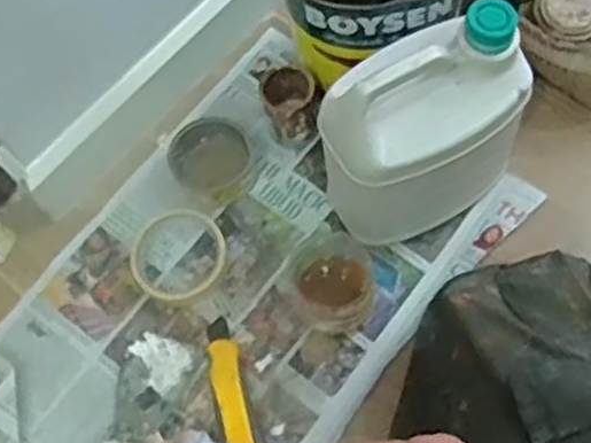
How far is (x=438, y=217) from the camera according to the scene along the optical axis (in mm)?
820

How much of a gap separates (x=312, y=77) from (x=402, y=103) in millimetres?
178

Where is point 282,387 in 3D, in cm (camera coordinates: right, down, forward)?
(-1.0, 15.0, 77.4)

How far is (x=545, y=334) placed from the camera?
60.6 cm

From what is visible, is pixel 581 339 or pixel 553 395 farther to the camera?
pixel 581 339

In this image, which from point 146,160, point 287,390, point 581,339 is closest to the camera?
point 581,339

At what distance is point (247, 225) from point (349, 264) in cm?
11.2

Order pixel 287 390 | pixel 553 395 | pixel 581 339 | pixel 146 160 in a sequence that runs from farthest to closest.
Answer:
1. pixel 146 160
2. pixel 287 390
3. pixel 581 339
4. pixel 553 395

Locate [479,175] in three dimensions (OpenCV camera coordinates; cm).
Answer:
(18.5, -4.7, 82.6)

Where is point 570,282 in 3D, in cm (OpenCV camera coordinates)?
(21.4, 4.8, 64.0)

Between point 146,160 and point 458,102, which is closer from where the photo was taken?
point 458,102

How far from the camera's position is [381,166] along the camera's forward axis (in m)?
0.647

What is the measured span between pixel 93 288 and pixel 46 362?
0.257 feet

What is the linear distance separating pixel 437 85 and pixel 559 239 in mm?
250

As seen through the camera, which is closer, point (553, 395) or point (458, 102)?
point (553, 395)

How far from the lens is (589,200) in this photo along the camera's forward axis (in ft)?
2.679

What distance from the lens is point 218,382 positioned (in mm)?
761

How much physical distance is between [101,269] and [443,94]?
382mm

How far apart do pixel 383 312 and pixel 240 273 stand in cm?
14.4

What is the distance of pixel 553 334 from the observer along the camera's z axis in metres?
0.604

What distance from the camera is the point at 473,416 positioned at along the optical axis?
0.586m

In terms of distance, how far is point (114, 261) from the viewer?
0.829 meters

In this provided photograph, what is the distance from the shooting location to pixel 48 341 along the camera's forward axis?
80.8cm
